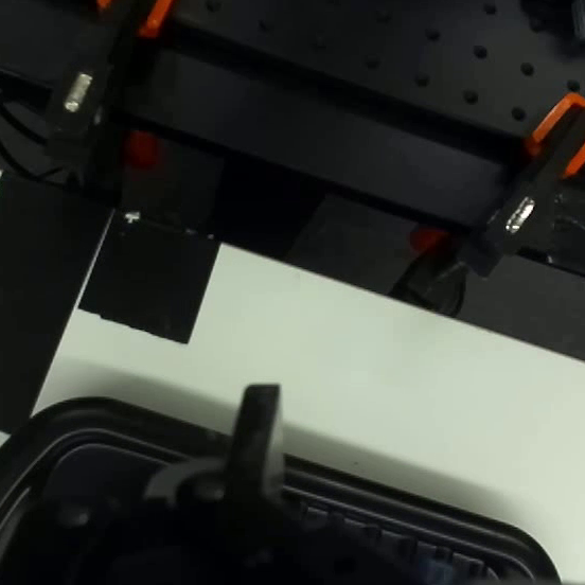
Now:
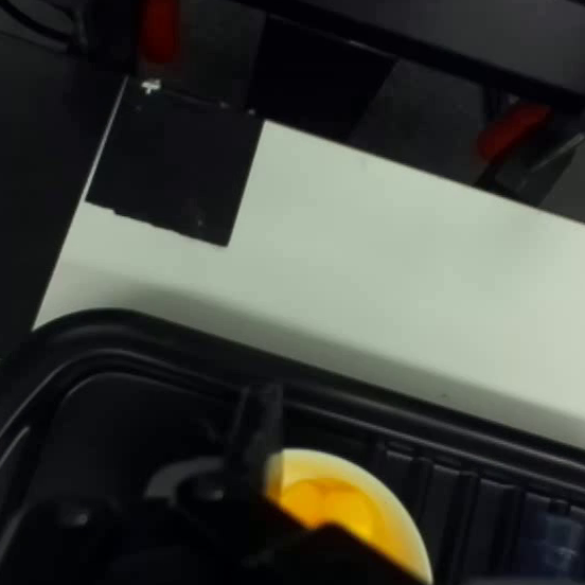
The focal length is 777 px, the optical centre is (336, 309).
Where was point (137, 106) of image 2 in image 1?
[121, 232]
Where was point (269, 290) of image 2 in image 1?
[220, 379]
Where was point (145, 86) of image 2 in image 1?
[128, 217]
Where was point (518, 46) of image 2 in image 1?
[420, 188]
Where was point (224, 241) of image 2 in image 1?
[185, 340]
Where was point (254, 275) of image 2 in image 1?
[210, 367]
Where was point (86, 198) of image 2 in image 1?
[78, 306]
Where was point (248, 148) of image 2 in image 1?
[207, 266]
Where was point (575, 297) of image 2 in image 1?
[465, 384]
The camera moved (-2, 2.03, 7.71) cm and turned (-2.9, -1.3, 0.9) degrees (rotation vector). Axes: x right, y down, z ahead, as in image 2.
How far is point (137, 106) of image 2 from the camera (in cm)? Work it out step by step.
Match in image 1: (121, 232)
Lens distortion: small
Corrected for the turn = (121, 232) rotated by (2.9, 1.3, -0.9) degrees = (137, 196)
Parallax in y = 196 − 106 = 90 px
Pixels from centre = 196 − 309 = -113 px
Depth = (focal length × move down − pixels from centre × move ahead) / parallax = (777 × 2.03 − (-113) × 7.71) / 90 = (1577.31 − (-871.23)) / 90 = 2448.54 / 90 = 27.2 cm
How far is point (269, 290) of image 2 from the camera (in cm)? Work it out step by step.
Match in image 1: (220, 379)
Lens distortion: small
Corrected for the turn = (220, 379) rotated by (2.9, 1.3, -0.9) degrees = (239, 341)
Parallax in y = 341 − 290 = 51 px
Pixels from centre = 341 − 309 = 32 px
Depth = (focal length × move down − pixels from centre × move ahead) / parallax = (777 × 2.03 − 32 × 7.71) / 51 = (1577.31 − 246.72) / 51 = 1330.59 / 51 = 26.1 cm
